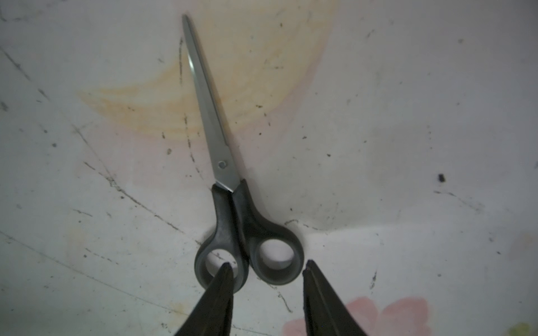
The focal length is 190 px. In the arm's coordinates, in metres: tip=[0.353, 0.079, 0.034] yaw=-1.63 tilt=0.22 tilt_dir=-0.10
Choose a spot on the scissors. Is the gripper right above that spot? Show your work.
Scissors: at (243, 230)
Spot straight below the gripper: (267, 245)
Gap right in the picture ≈ -0.013 m
Gap up in the picture ≈ 0.014 m
Picture right, in the arm's axes = (cos(yaw), sin(yaw)) = (cos(-1.63), sin(-1.63)) = (-0.059, -0.998)
Picture up, in the arm's axes = (-sin(yaw), cos(yaw)) = (0.998, -0.059)
Move = gap right · picture right + gap up · picture up = -0.013 · (-0.059, -0.998) + 0.014 · (0.998, -0.059) = (0.015, 0.012) m
Target = tip + move = (0.353, 0.079) + (0.015, 0.012) = (0.368, 0.091) m
Length of the move = √(0.015² + 0.012²) = 0.019 m
Lined up (within 0.02 m)? 0.019 < 0.02, so yes
